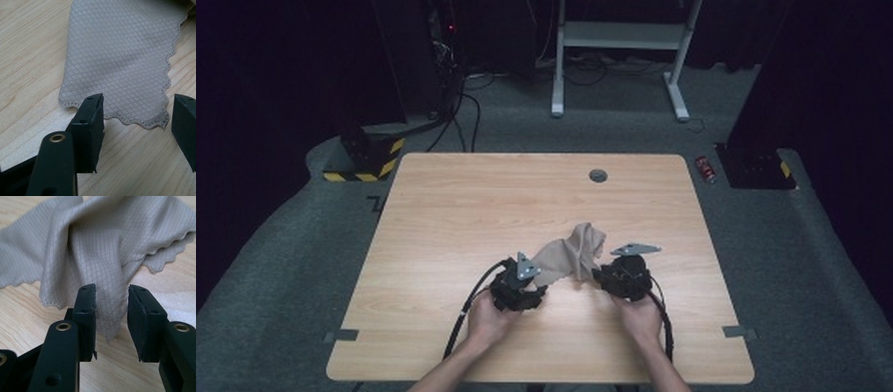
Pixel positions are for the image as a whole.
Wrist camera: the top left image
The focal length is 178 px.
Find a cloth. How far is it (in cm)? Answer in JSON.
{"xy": [123, 69], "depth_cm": 11.2}
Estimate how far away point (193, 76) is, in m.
0.124
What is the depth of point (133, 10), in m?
0.120
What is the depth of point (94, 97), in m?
0.088
